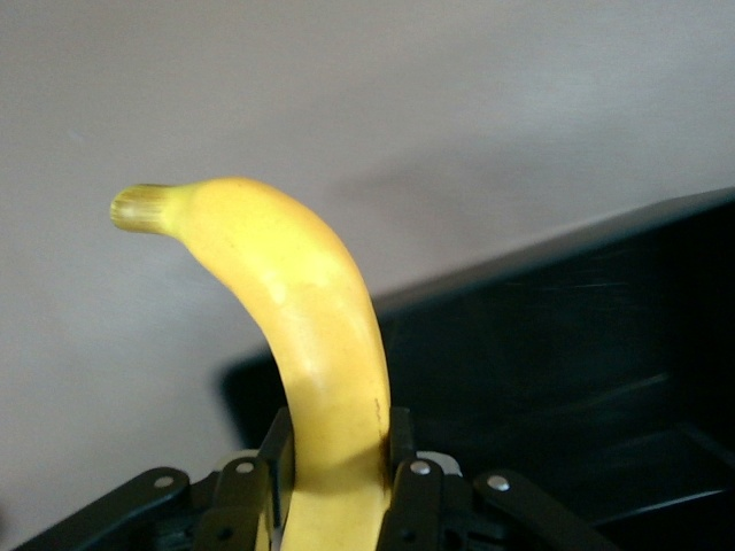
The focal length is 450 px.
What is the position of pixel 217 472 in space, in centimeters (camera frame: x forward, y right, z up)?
(12.3, -4.3, -5.4)

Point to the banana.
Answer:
[309, 321]

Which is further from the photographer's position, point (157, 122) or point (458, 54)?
point (157, 122)

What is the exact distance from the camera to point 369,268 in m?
0.325

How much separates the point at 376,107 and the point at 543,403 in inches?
9.69

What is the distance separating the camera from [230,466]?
0.389 feet

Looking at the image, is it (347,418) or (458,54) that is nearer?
(347,418)

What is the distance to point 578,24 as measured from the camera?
0.955 feet

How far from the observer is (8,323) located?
1.154 ft

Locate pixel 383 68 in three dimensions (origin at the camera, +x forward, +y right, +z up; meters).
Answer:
(0.304, 0.008, 0.145)

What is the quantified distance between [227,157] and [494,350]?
0.239 metres

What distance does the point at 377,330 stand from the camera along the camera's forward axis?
145mm

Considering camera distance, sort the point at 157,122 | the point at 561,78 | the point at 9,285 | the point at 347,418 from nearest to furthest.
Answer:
the point at 347,418 → the point at 561,78 → the point at 157,122 → the point at 9,285

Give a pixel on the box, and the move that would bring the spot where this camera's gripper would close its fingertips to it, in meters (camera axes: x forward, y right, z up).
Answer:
(551,344), offset (0.157, 0.141, 0.015)

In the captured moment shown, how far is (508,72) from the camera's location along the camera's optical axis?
0.979ft

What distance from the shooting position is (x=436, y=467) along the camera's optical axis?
0.390ft

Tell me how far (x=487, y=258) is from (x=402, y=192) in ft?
0.252

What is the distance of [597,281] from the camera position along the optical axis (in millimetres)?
313

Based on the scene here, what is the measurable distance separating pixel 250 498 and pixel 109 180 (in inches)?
12.10
